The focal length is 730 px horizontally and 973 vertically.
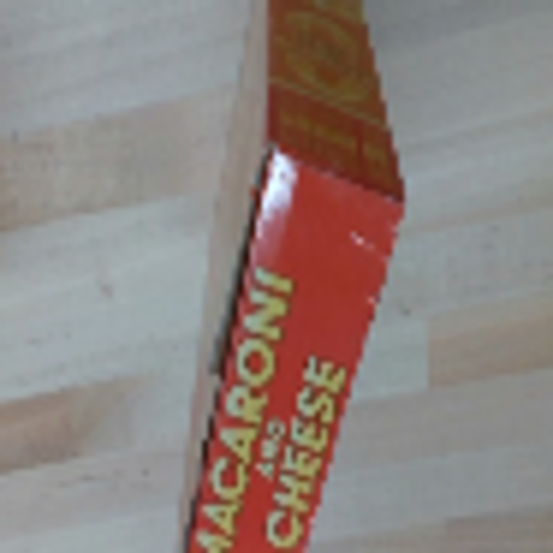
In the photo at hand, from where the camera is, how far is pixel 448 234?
36.7 cm

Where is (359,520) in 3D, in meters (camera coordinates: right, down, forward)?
(0.049, 0.108, 0.439)

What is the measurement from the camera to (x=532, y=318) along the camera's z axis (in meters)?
0.388

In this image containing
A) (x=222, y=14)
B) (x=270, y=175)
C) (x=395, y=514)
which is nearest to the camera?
(x=270, y=175)

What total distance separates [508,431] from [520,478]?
0.029 m

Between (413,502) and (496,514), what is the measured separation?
5.0 centimetres

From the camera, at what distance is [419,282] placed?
0.377 m

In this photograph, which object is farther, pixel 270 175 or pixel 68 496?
pixel 68 496

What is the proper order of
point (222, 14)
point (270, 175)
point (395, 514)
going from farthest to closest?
1. point (395, 514)
2. point (222, 14)
3. point (270, 175)

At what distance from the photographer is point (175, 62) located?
32.5 centimetres

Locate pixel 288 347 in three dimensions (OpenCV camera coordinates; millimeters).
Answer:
(3, 13, 183)

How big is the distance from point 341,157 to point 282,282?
27mm

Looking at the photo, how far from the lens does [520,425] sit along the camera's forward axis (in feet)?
1.363

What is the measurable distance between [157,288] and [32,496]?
0.127 meters

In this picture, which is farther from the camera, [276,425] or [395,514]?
[395,514]

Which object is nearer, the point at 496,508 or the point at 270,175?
the point at 270,175

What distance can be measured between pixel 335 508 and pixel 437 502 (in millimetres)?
59

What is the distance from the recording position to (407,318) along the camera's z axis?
0.386 m

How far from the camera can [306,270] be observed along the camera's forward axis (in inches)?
6.92

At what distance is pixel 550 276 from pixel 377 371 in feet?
0.312

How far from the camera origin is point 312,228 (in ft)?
0.564

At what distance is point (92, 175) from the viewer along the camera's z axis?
0.344 m

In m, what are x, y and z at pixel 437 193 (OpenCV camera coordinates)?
(0.078, -0.030, 0.358)
